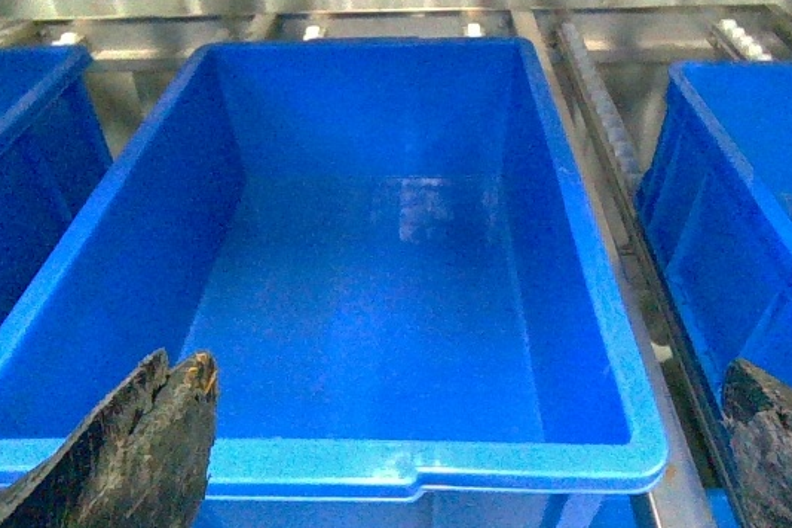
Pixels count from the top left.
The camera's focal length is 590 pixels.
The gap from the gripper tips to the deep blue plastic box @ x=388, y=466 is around 18 cm.
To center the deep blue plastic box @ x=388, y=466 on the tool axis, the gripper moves 2 cm to the left and 15 cm down.
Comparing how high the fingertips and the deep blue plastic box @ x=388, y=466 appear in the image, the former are higher.
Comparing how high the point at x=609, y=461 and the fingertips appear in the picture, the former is lower.
